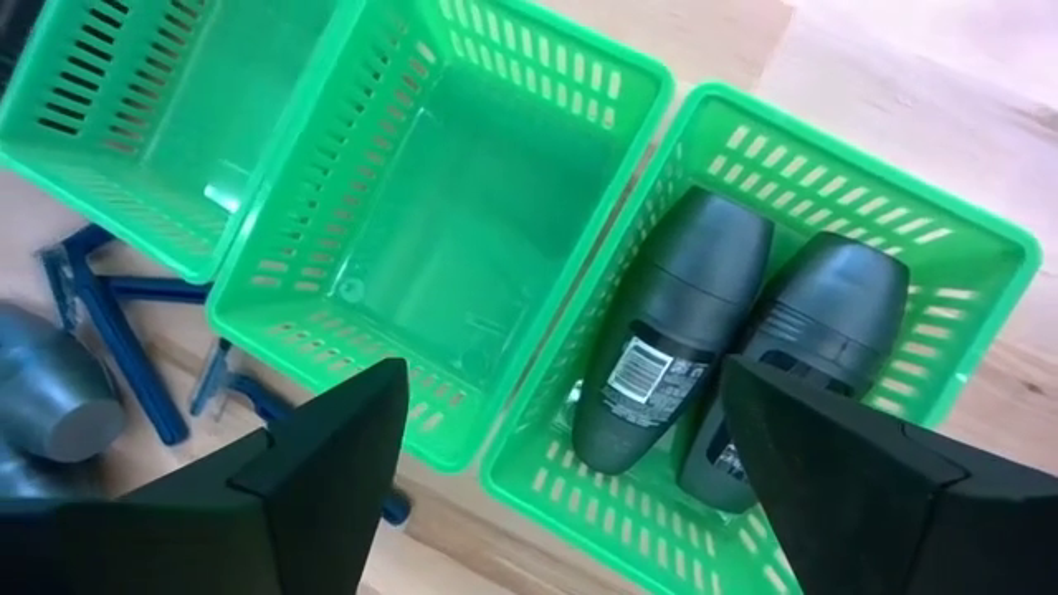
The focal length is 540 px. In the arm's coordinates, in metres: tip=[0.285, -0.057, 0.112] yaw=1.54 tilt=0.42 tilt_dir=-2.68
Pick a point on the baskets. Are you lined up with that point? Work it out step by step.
Baskets: at (480, 232)
Where the gripper would land: (608, 349)
Offset right in the image ≈ -0.057 m
Offset up in the image ≈ 0.047 m
Image right, in the arm's axes = (cos(yaw), sin(yaw)) = (cos(1.54), sin(1.54)) = (0.031, 1.000)
Image up, in the arm's axes = (-sin(yaw), cos(yaw)) = (-1.000, 0.031)
Move = offset right · image right + offset up · image up = -0.057 · (0.031, 1.000) + 0.047 · (-1.000, 0.031) = (-0.049, -0.056) m
Target = tip + move = (0.285, -0.057) + (-0.049, -0.056) = (0.236, -0.113) m
Distance to move = √((-0.049)² + (-0.056)²) = 0.074 m
Lined up (within 0.02 m)? 0.074 ≥ 0.02, so no
